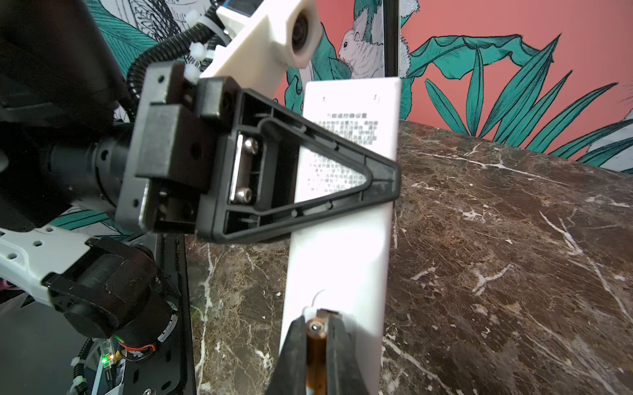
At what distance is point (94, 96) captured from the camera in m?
0.115

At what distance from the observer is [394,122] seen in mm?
106

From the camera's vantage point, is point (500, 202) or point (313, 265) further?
point (500, 202)

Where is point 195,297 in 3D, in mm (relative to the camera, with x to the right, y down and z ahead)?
(-199, 145, 373)

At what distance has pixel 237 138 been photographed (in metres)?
0.097

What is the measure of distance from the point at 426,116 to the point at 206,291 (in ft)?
2.383

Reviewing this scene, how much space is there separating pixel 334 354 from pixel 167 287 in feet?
1.296

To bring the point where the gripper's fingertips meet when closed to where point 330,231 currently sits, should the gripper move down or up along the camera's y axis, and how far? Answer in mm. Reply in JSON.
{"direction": "up", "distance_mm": 38}

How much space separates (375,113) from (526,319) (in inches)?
11.82

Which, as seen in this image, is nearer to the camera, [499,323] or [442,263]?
[499,323]

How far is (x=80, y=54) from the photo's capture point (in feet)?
0.353

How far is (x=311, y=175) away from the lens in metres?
0.111

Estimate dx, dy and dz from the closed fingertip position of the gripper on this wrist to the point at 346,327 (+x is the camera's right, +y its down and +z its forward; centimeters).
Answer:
(1.6, 0.1, 0.4)

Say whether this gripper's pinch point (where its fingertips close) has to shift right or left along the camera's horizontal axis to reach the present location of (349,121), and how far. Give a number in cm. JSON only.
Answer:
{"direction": "right", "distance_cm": 1.9}

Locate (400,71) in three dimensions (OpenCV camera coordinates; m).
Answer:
(0.273, -0.392, 0.695)

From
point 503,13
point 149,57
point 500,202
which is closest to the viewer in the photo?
point 149,57

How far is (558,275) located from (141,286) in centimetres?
51.4

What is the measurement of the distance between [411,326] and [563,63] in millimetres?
532

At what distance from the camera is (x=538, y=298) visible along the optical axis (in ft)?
0.855

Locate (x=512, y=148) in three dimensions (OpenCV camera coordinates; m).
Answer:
(0.432, -0.115, 0.483)

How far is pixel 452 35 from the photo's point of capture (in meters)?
0.538

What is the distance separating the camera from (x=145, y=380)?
27.9cm

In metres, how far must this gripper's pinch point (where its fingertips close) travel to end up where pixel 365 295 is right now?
0.028

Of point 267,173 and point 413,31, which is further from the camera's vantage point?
point 413,31

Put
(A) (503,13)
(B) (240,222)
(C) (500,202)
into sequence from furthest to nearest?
(A) (503,13) → (C) (500,202) → (B) (240,222)

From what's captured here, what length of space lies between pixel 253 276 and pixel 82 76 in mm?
321

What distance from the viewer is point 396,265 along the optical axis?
0.334 m
